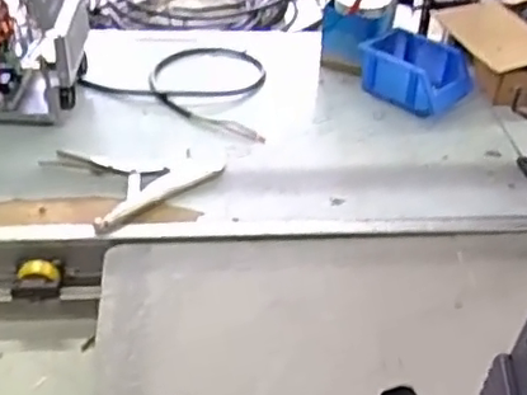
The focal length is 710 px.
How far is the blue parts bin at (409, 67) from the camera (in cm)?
110.0
